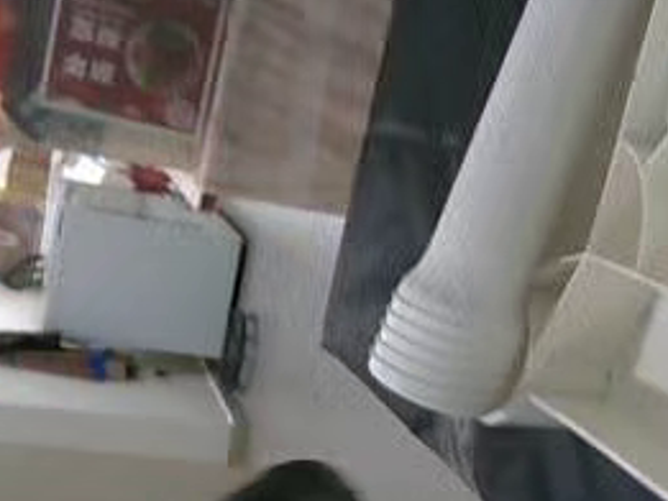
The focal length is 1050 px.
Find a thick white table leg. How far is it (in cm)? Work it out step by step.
Location: (449, 354)
Edge pixels: (507, 55), (619, 100)
Span in pixels = √((619 − 507)² + (100 − 55)²) = 121 px
True span ≈ 4.2 cm
Distance from the camera = focal length × true span ÷ span in pixels = 1050 × 4.2 ÷ 121 = 36.4 cm
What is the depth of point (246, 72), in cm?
126.6
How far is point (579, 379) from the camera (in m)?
0.37
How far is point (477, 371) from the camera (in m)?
0.37
